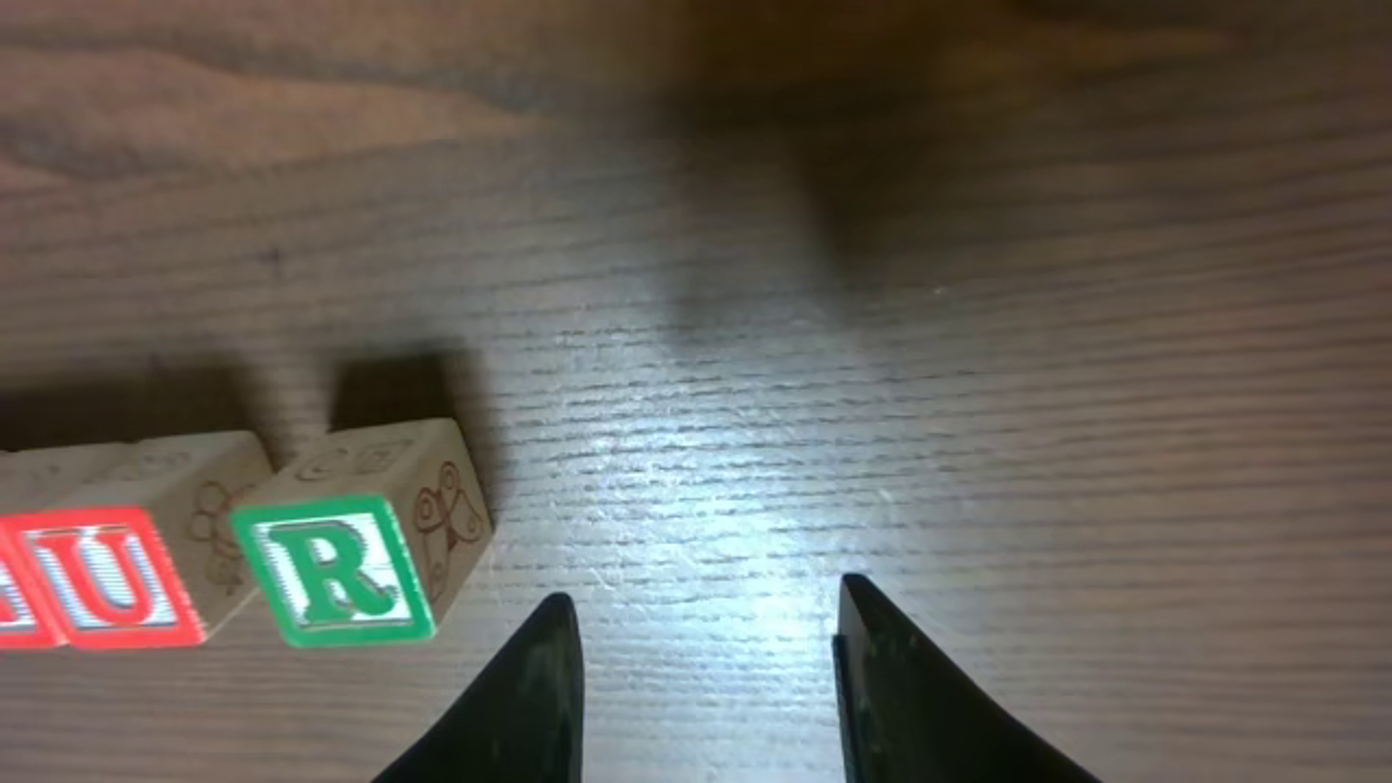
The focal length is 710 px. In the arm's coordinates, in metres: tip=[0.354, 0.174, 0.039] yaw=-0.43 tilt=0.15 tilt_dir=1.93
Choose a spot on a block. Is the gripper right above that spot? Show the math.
Block: at (364, 529)
Going straight down, the gripper lands at: (716, 486)
Error right in the image ≈ -0.057 m
Error up in the image ≈ 0.004 m
Image right, in the arm's axes = (cos(yaw), sin(yaw)) = (cos(-0.43), sin(-0.43)) = (0.909, -0.417)
Image up, in the arm's axes = (-sin(yaw), cos(yaw)) = (0.417, 0.909)
Move = error right · image right + error up · image up = -0.057 · (0.909, -0.417) + 0.004 · (0.417, 0.909) = (-0.050, 0.027) m
New position = tip + move = (0.354, 0.174) + (-0.050, 0.027) = (0.304, 0.201) m
Distance to move = √((-0.050)² + 0.027²) = 0.057 m
Lined up (within 0.02 m)? 0.057 ≥ 0.02, so no
